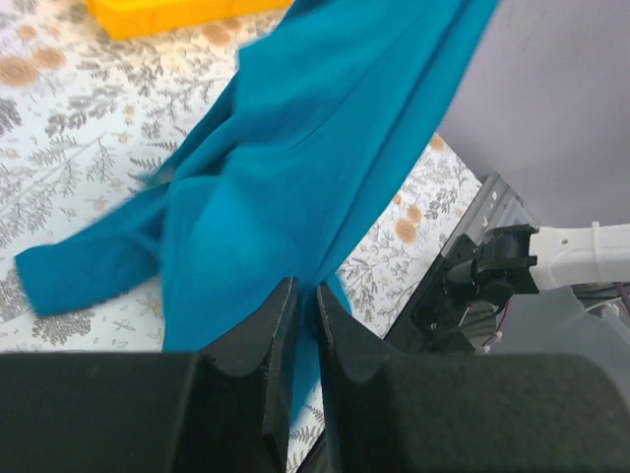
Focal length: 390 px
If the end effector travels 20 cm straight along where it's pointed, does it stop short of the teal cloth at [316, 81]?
No
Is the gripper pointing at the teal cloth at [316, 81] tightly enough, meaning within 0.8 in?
No
